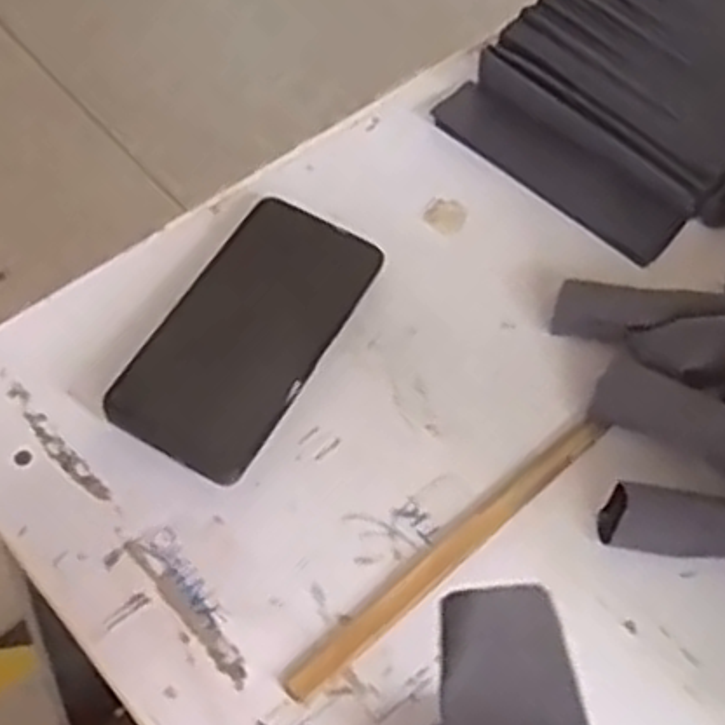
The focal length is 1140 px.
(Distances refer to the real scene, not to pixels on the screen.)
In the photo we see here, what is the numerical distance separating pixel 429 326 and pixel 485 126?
0.493 ft

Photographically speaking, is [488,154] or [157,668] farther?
[488,154]

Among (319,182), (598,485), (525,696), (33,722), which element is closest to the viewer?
(525,696)

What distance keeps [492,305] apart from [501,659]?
1.016ft

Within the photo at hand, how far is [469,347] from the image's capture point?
0.62m

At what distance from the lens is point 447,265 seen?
0.64 meters

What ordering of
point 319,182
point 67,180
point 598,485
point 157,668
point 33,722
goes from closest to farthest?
point 157,668
point 598,485
point 319,182
point 33,722
point 67,180

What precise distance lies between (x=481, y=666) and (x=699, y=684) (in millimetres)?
225

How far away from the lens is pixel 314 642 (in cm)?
52.3

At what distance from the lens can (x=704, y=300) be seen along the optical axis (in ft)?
1.99

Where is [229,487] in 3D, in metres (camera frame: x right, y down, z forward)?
(-0.065, 0.061, 0.554)

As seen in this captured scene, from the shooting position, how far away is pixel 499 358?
61.7cm

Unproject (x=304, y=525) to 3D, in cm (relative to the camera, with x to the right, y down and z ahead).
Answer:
(-2.9, 7.8, 55.2)

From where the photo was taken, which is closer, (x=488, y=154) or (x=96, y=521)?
(x=96, y=521)

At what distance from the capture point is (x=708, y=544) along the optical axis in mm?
556

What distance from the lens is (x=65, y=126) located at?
1772 millimetres

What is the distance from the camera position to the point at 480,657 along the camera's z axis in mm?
350

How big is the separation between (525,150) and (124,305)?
260 mm

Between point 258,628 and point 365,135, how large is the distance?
0.30 m

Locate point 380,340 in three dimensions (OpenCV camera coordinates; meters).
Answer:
(0.009, -0.012, 0.606)

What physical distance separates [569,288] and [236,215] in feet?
0.61

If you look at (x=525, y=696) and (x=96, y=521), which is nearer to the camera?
(x=525, y=696)

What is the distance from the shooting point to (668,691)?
0.53 m
